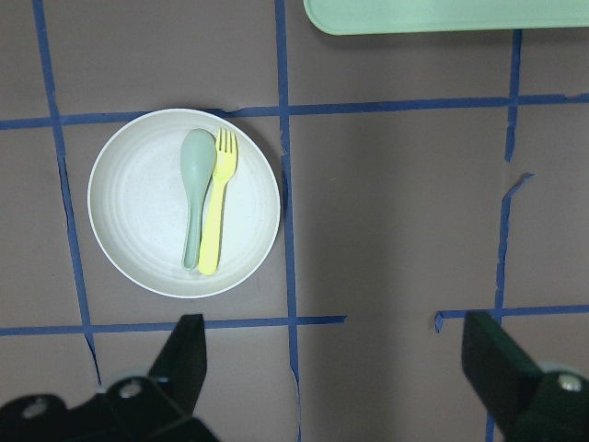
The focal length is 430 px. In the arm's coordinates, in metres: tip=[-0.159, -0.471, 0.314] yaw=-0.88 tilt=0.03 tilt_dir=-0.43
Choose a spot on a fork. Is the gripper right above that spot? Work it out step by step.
Fork: pixel (225, 143)
Spot straight below the gripper: (311, 199)
Error right in the picture ≈ -0.086 m
Error up in the picture ≈ 0.062 m
Picture right, in the arm's axes = (cos(yaw), sin(yaw)) = (cos(-0.88), sin(-0.88)) = (0.637, -0.771)
Picture up, in the arm's axes = (-sin(yaw), cos(yaw)) = (0.771, 0.637)
Move = error right · picture right + error up · picture up = -0.086 · (0.637, -0.771) + 0.062 · (0.771, 0.637) = (-0.007, 0.106) m
Goal = tip + move = (-0.159, -0.471) + (-0.007, 0.106) = (-0.166, -0.365) m
Distance to move = √((-0.007)² + 0.106²) = 0.106 m
Lined up (within 0.02 m)? 0.106 ≥ 0.02, so no
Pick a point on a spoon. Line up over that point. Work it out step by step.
Spoon: pixel (197, 151)
Spot straight below the gripper: (311, 199)
Error right in the picture ≈ -0.116 m
Error up in the picture ≈ 0.054 m
Picture right, in the arm's axes = (cos(yaw), sin(yaw)) = (cos(-0.88), sin(-0.88)) = (0.637, -0.771)
Picture up, in the arm's axes = (-sin(yaw), cos(yaw)) = (0.771, 0.637)
Move = error right · picture right + error up · picture up = -0.116 · (0.637, -0.771) + 0.054 · (0.771, 0.637) = (-0.032, 0.124) m
Goal = tip + move = (-0.159, -0.471) + (-0.032, 0.124) = (-0.191, -0.347) m
Distance to move = √((-0.032)² + 0.124²) = 0.128 m
Already lined up (within 0.02 m)? 0.128 ≥ 0.02, so no
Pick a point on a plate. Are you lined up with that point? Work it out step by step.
Plate: pixel (138, 206)
Spot straight below the gripper: (311, 199)
Error right in the picture ≈ -0.189 m
Error up in the picture ≈ -0.004 m
Picture right, in the arm's axes = (cos(yaw), sin(yaw)) = (cos(-0.88), sin(-0.88)) = (0.637, -0.771)
Picture up, in the arm's axes = (-sin(yaw), cos(yaw)) = (0.771, 0.637)
Move = error right · picture right + error up · picture up = -0.189 · (0.637, -0.771) + (-0.004) · (0.771, 0.637) = (-0.123, 0.143) m
Goal = tip + move = (-0.159, -0.471) + (-0.123, 0.143) = (-0.282, -0.328) m
Distance to move = √((-0.123)² + 0.143²) = 0.189 m
Lined up (within 0.02 m)? 0.189 ≥ 0.02, so no
